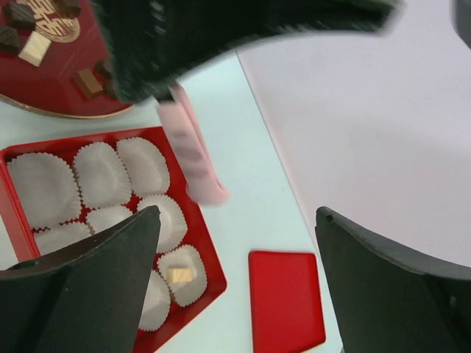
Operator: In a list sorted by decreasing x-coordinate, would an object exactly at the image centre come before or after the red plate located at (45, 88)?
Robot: before
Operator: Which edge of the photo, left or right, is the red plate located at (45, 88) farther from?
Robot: right
